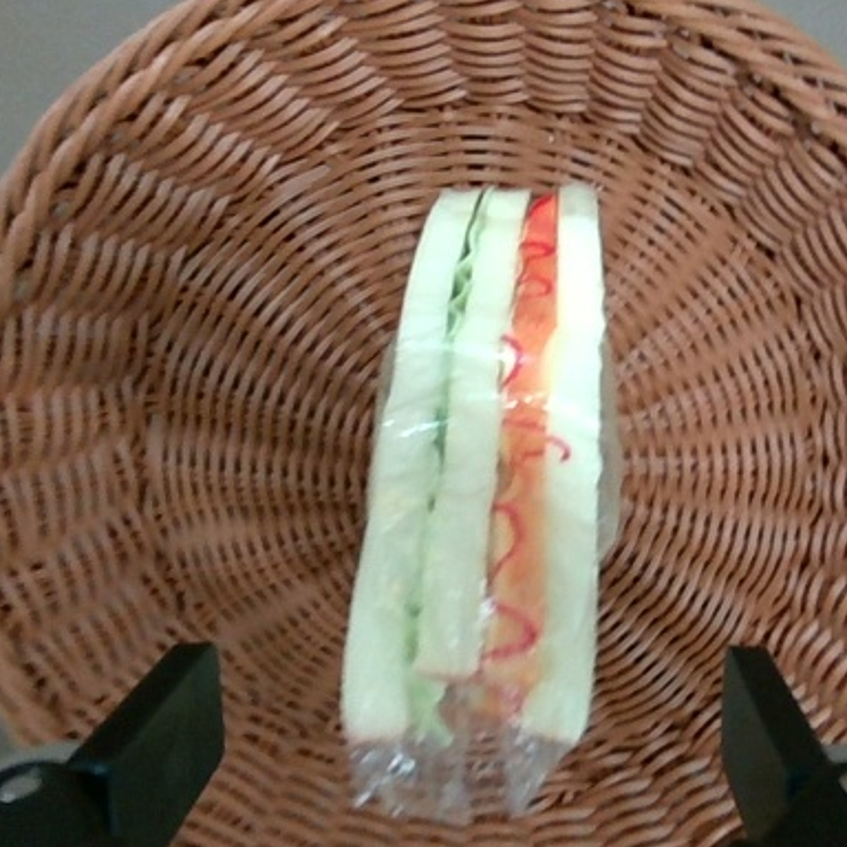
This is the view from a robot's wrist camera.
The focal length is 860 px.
The reddish-brown wicker basket at (120, 287) is on the left or the right of the end effector? Reply in plain English. From the hand's current position, the reddish-brown wicker basket at (120, 287) is to the left.
To line the tool tip up with the reddish-brown wicker basket at (120, 287), do you move up or down in the image? Reply in plain English. For the jaws to point directly at the reddish-brown wicker basket at (120, 287), the camera frame direction is up.
What is the two-direction offset between the gripper axis and the sandwich at (486, 486) in cm? Reply in plain English. Depth aside, aligning with the sandwich at (486, 486) needs a move of 0.0 cm to the right and 2.7 cm up.
What is the projected distance from the fingertips to the reddish-brown wicker basket at (120, 287) along the approach direction in cm? Reply in plain English. The fingertips would come level with the reddish-brown wicker basket at (120, 287) after a forward move of 9.7 cm.
How much further along its pointing direction must the tool tip go to reach the level of the sandwich at (486, 486) in cm? Reply in plain English. The gripper's remaining advance to be level with the sandwich at (486, 486) is 2.4 cm.
